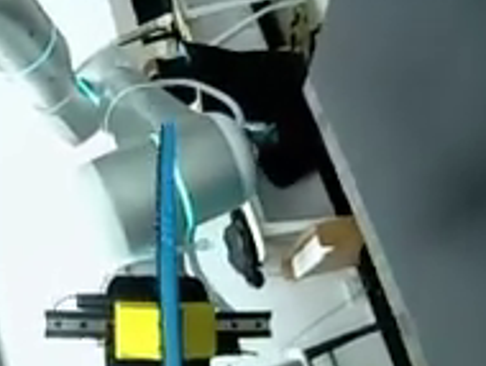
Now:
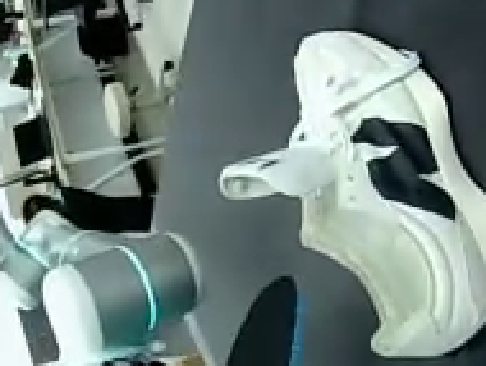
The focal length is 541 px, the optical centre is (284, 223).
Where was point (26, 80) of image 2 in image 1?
out of view
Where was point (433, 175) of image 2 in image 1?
out of view
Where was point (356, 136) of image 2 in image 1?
out of view
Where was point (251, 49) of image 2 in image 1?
out of view
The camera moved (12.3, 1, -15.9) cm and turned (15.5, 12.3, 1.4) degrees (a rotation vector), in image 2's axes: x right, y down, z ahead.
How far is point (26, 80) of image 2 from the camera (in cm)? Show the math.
Same point in image 1: out of view, so can't triangulate
Depth ≈ 381.5 cm
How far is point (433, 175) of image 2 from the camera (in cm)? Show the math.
Same point in image 1: out of view, so can't triangulate
Depth ≈ 38.1 cm
